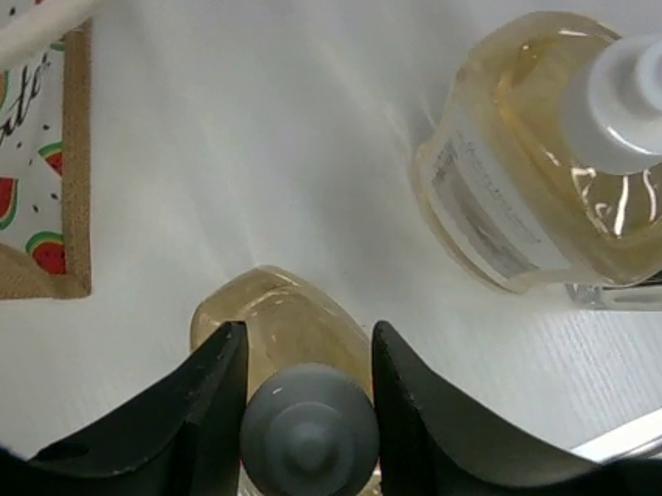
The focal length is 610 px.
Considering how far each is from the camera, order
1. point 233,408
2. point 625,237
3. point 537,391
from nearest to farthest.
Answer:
1. point 233,408
2. point 625,237
3. point 537,391

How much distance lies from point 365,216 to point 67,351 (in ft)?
0.57

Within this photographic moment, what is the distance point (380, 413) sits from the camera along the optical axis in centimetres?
12.3

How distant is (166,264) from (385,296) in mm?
118

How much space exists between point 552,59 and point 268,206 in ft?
0.60

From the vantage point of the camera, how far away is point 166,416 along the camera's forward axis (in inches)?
3.42

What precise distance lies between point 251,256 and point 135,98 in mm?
110

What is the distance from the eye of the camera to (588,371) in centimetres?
31.3

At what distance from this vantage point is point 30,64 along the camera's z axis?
0.856 ft

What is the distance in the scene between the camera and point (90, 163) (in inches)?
12.92

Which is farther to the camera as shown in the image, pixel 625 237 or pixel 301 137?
pixel 301 137

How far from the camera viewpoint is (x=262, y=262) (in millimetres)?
321

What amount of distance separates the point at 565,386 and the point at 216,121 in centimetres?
23.0

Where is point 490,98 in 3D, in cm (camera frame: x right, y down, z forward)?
(4.8, -4.5, 18.4)

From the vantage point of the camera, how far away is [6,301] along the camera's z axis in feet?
1.04

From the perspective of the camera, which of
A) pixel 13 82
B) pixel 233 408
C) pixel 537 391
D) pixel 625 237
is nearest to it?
pixel 233 408

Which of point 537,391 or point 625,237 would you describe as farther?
point 537,391

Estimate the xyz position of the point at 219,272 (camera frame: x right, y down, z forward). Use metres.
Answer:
(-0.060, 0.013, 0.321)

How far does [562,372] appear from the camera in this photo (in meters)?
0.31

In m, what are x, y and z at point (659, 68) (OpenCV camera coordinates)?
(0.073, -0.040, 0.138)

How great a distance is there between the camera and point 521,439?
3.14 inches

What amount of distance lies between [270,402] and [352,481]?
2.2 cm

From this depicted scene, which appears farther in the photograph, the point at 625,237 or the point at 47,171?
the point at 47,171
